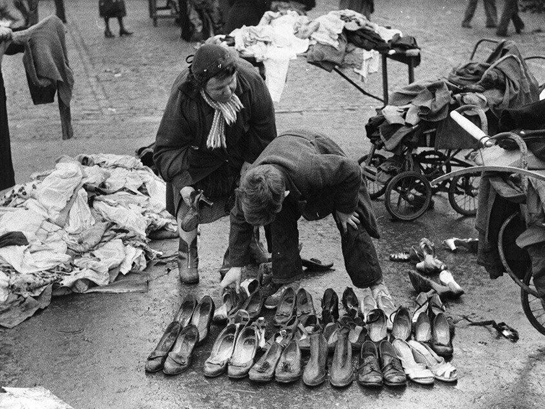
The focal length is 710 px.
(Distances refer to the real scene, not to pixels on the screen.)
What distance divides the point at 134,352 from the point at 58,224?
63.4 inches

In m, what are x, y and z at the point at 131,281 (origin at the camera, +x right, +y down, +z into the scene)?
(-1.02, 0.55, 5.13)

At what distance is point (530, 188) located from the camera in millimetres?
3756

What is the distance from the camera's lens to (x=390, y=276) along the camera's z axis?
16.8ft

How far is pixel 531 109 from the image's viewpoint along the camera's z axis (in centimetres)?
393

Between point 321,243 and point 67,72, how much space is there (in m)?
2.89

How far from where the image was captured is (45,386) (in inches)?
154

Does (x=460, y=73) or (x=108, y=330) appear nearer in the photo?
(x=108, y=330)

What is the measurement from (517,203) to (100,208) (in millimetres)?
3279

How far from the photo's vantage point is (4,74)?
1147 cm

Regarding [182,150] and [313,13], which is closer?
[182,150]

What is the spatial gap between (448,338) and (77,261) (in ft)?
8.85

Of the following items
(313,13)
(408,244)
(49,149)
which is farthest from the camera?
(313,13)

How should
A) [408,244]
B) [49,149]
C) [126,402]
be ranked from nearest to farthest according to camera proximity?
[126,402], [408,244], [49,149]

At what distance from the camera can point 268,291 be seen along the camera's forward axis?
16.2 feet

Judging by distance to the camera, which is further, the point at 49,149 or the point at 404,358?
the point at 49,149

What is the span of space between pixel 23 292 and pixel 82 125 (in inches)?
173

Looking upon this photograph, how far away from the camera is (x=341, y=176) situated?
403 centimetres

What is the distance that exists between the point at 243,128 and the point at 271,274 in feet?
3.47

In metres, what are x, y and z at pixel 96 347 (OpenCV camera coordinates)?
(-1.07, 0.87, 4.34)

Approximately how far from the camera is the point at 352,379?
3.86 m

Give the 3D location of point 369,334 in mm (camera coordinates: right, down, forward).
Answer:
(570, 765, 4189)

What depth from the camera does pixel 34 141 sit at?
27.5 feet
